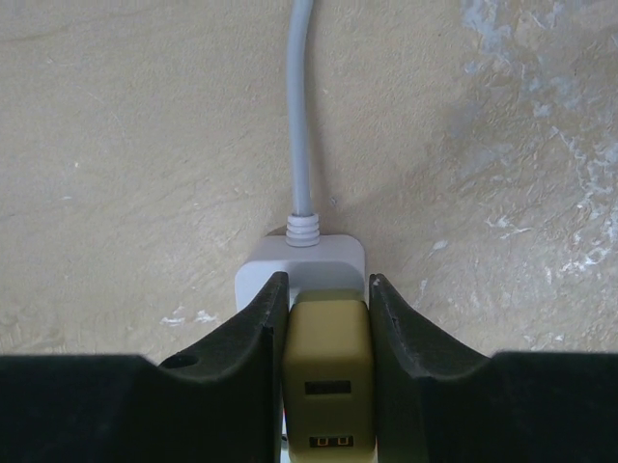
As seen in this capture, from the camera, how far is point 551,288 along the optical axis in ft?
0.57

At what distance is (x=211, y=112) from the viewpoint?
18.0 centimetres

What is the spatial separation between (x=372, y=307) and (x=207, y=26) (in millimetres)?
131

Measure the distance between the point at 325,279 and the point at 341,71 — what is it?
0.270 ft

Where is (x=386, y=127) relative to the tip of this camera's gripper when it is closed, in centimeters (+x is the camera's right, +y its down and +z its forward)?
(2.4, -6.0, 2.0)

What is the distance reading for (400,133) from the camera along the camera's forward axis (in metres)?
0.17

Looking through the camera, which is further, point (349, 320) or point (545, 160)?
point (545, 160)

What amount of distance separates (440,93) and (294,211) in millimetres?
76

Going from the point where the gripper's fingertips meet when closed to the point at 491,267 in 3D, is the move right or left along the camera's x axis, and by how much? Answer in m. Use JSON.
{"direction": "right", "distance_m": 0.071}

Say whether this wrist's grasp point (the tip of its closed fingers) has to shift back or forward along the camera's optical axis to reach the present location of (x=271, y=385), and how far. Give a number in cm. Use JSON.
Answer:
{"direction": "back", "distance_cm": 6.5}

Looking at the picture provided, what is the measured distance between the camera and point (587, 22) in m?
0.15

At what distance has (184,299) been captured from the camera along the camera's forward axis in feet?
0.67

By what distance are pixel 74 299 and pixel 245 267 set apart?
0.361 ft

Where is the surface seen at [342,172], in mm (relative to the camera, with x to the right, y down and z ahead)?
(14, -25, 177)

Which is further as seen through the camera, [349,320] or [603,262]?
[603,262]

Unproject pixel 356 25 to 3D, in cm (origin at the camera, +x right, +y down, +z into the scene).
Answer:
(1.9, -8.0, 16.2)

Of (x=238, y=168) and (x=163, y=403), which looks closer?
(x=163, y=403)

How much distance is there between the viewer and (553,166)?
16.2cm

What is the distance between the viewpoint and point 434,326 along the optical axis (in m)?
0.09

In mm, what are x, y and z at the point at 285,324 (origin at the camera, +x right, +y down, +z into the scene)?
(-6, 23, 103)

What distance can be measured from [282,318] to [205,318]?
11.5 centimetres

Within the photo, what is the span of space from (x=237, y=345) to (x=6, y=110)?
0.18 metres

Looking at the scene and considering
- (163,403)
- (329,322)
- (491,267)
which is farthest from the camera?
(491,267)

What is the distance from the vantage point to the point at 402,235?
179 millimetres

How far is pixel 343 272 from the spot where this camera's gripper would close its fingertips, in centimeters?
0.6

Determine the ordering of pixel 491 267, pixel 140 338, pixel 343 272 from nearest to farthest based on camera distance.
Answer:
pixel 343 272, pixel 491 267, pixel 140 338

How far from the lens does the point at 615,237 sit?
0.537ft
